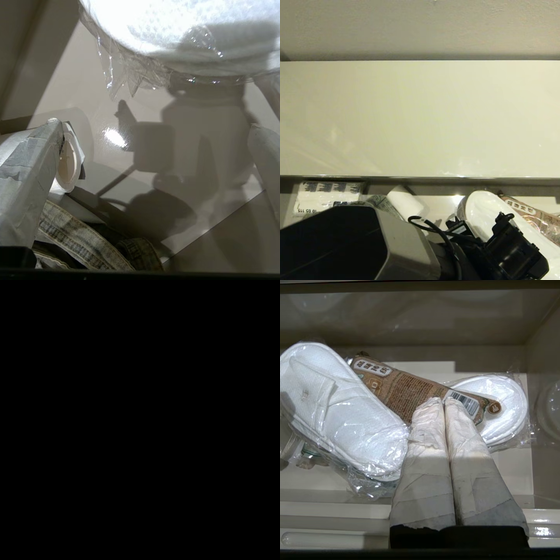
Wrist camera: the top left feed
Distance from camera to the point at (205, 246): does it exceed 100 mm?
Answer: Yes
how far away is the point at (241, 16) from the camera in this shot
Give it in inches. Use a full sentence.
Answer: The camera is separated from the point at (241, 16) by 4.9 in.
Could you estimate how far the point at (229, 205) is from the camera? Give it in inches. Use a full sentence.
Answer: The z-distance from the camera to the point at (229, 205) is 10.4 in.
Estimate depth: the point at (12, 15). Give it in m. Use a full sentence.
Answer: Seen from the camera, the point at (12, 15) lies at a depth of 0.235 m.
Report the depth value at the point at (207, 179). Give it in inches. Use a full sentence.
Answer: The point at (207, 179) has a depth from the camera of 10.1 in.
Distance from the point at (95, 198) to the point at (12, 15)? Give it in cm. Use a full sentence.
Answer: As the crow flies, the point at (12, 15) to the point at (95, 198) is 21.2 cm.
